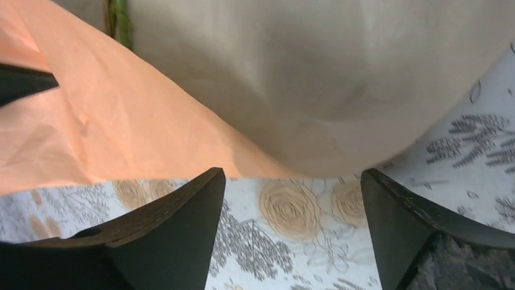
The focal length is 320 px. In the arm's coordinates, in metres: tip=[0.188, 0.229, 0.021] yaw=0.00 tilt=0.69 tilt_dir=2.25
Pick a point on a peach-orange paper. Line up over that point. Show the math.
Peach-orange paper: at (113, 126)
Spot straight below the gripper: (310, 161)
Gap right in the image ~ -0.127 m
Gap up in the image ~ 0.007 m
Image right, in the arm's axes = (cos(yaw), sin(yaw)) = (cos(0.00), sin(0.00)) = (1.000, 0.000)
Image up, in the arm's axes = (-sin(yaw), cos(yaw)) = (0.000, 1.000)
Move = gap right * image right + gap up * image up = -0.127 * (1.000, 0.000) + 0.007 * (0.000, 1.000) = (-0.127, 0.007) m
Target = tip + move = (0.188, 0.229) + (-0.127, 0.007) = (0.061, 0.236) m
Distance to move = sqrt((-0.127)**2 + 0.007**2) = 0.127 m
Lined up before the move (within 0.02 m)? 0.127 >= 0.02, so no
